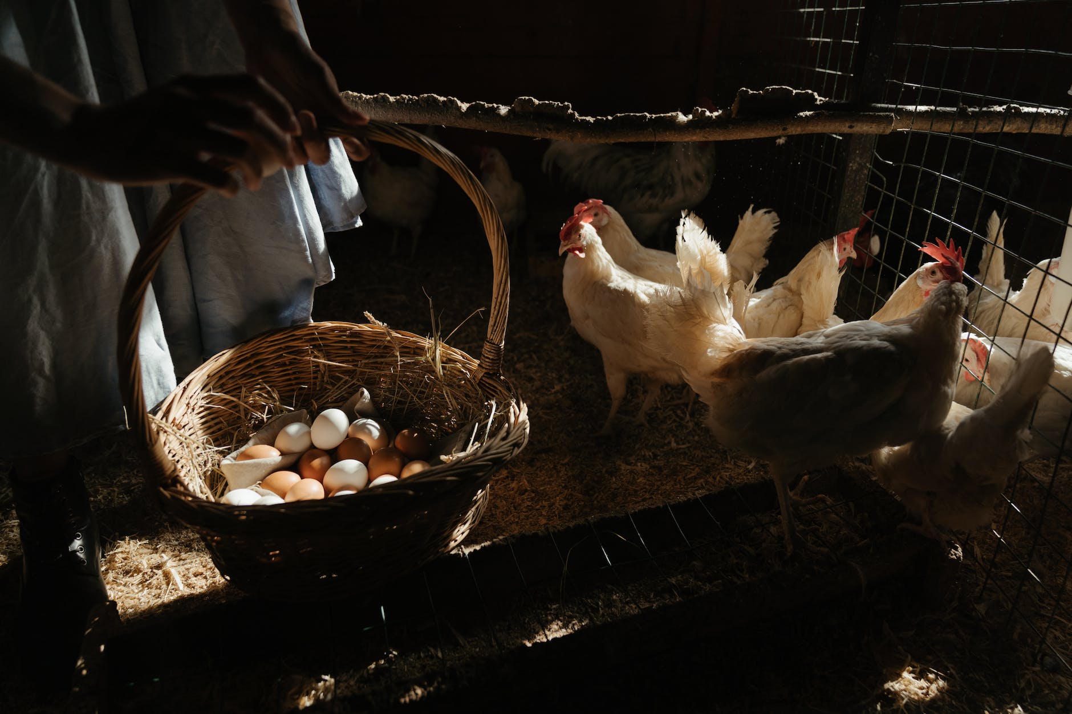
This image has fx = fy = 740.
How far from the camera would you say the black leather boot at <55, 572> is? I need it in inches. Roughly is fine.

34 in, roughly.

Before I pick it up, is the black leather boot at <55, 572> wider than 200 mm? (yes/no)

No.

